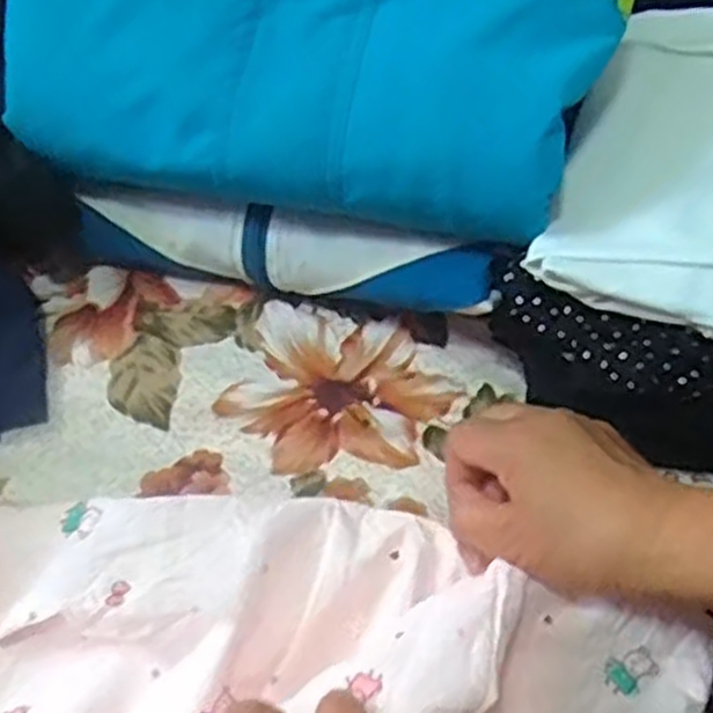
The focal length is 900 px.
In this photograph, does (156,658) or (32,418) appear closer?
(156,658)

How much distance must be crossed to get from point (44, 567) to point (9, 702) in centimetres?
5.3

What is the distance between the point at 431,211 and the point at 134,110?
0.159 metres

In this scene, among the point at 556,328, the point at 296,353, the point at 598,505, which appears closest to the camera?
the point at 598,505

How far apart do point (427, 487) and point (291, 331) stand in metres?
0.116

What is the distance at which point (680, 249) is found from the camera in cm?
40.1

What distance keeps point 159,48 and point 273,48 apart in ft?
0.196

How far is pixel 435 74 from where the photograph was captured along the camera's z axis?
421 millimetres

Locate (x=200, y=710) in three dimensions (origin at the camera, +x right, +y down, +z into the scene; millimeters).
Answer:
(-61, 140, 371)

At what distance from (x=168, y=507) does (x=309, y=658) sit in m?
0.089

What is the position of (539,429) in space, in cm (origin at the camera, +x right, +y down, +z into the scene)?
(8.0, 3.2, 39.3)

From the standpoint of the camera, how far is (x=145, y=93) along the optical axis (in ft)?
1.470

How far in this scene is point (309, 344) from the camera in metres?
0.488

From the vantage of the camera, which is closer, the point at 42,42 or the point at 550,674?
the point at 550,674

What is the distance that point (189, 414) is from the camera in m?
0.465

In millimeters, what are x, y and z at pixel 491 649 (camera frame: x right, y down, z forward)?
(51, 110, 348)

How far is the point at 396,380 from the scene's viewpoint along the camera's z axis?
18.72 inches

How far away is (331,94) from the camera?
1.412ft

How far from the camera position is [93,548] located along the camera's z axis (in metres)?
0.399

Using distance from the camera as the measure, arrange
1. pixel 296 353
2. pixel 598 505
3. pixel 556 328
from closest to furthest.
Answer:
1. pixel 598 505
2. pixel 556 328
3. pixel 296 353

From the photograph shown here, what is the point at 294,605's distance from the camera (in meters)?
0.400

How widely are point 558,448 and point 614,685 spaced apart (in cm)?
10.5

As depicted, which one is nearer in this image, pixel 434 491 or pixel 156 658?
pixel 156 658
